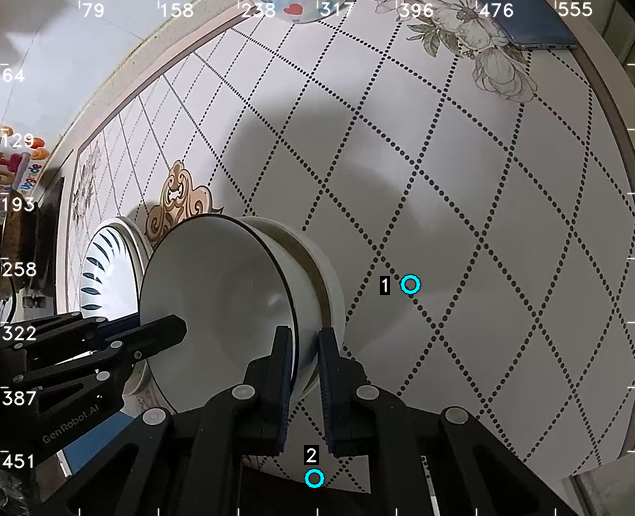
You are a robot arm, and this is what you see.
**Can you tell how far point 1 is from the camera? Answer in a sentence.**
Along the camera's viewing axis, point 1 is 17.5 centimeters out.

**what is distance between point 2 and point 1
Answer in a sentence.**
The actual distance between point 2 and point 1 is close to 17.4 centimeters.

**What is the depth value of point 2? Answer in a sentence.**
Measured from the camera, point 2 is 18.9 centimeters away.

